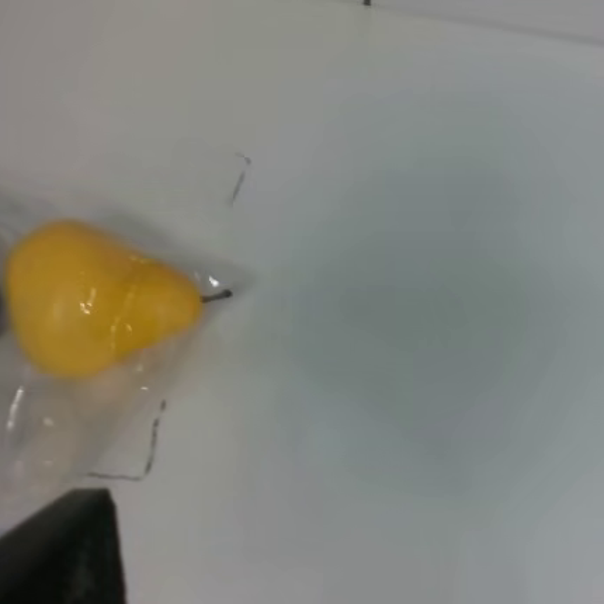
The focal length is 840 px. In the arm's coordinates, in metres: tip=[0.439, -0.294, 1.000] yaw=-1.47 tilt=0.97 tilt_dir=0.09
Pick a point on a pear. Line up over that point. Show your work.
Pear: pixel (92, 316)
Going straight down, the gripper lands: below the picture
Error right in the picture ~ -0.154 m
Error up in the picture ~ 0.194 m
Picture right, in the arm's axes = (cos(yaw), sin(yaw)) = (cos(-1.47), sin(-1.47)) = (0.101, -0.995)
Picture up, in the arm's axes = (-sin(yaw), cos(yaw)) = (0.995, 0.101)
Move = error right * picture right + error up * picture up = -0.154 * (0.101, -0.995) + 0.194 * (0.995, 0.101) = (0.177, 0.173) m
Target = tip + move = (0.439, -0.294) + (0.177, 0.173) = (0.616, -0.121) m
Distance to move = sqrt(0.177**2 + 0.173**2) = 0.248 m
Already lined up (within 0.02 m)? 0.248 >= 0.02, so no
